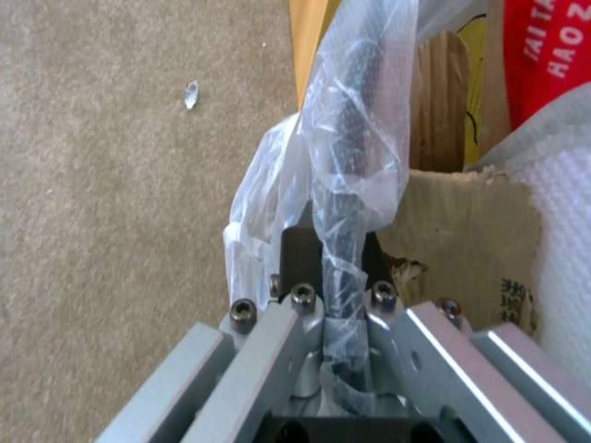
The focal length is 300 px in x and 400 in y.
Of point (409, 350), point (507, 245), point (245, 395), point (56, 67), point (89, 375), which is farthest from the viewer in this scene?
point (56, 67)

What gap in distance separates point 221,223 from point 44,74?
0.296 meters

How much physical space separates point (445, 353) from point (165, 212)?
0.369m

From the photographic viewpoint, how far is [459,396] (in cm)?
6.9

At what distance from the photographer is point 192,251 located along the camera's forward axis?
37.2 centimetres

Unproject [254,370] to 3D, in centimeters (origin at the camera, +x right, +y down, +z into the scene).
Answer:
(-1.0, 2.7, 7.2)

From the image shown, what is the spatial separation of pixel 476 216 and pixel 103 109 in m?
0.453

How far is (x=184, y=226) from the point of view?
14.95 inches

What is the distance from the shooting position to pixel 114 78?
42.9 cm

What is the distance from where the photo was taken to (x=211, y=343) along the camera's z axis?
0.080 metres

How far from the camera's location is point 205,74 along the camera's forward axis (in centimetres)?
46.0

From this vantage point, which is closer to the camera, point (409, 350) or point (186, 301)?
point (409, 350)

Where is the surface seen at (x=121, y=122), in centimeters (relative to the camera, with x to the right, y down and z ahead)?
(-23.9, -10.3, 40.9)

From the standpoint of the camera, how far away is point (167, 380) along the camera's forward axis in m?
0.070

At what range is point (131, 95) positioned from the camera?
425mm

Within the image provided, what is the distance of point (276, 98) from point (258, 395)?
0.441 m

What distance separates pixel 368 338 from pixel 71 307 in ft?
1.171

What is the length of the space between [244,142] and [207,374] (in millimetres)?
381

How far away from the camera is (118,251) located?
35.5cm

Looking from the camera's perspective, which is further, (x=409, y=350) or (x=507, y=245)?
(x=507, y=245)

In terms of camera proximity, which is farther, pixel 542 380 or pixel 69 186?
pixel 69 186

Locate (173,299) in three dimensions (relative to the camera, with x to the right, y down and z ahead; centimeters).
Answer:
(-14.3, 6.8, 35.1)

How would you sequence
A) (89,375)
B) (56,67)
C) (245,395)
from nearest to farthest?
(245,395) → (89,375) → (56,67)
